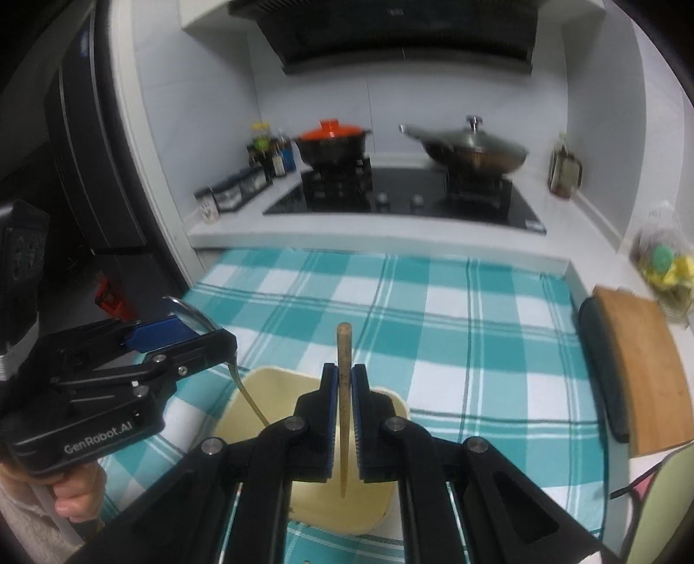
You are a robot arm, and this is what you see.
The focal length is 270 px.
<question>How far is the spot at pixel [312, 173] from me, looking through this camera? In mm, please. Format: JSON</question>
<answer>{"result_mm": 754}</answer>
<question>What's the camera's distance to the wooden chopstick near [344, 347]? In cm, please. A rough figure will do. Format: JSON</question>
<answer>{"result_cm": 13}</answer>
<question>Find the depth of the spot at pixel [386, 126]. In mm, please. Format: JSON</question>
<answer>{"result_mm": 852}</answer>
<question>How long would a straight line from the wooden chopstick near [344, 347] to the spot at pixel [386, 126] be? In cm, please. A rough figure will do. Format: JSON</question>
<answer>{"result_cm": 101}</answer>
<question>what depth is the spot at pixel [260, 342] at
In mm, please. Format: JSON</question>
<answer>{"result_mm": 438}</answer>
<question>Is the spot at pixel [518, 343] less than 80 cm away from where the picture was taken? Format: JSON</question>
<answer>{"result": true}</answer>
